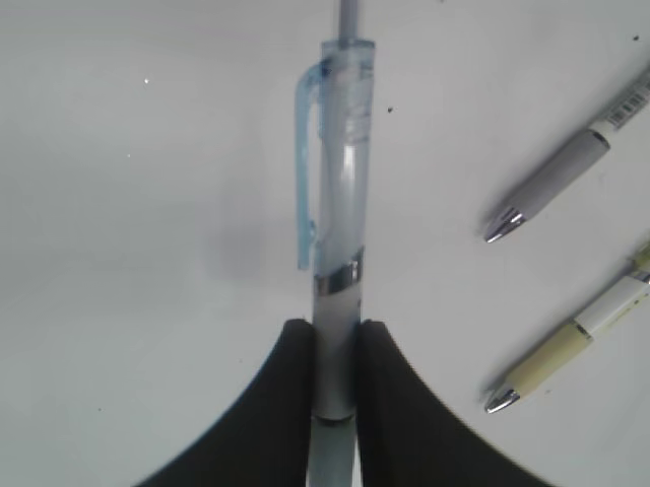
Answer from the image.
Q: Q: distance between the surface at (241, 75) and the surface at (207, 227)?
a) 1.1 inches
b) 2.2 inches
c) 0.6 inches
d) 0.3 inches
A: b
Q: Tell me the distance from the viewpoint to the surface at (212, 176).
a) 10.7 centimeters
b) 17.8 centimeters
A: b
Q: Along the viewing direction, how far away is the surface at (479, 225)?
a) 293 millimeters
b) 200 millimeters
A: b
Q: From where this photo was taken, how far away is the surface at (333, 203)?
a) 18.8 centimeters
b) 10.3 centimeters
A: b
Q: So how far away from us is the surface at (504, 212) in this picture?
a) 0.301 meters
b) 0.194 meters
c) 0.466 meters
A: b
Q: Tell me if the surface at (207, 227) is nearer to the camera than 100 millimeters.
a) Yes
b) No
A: b
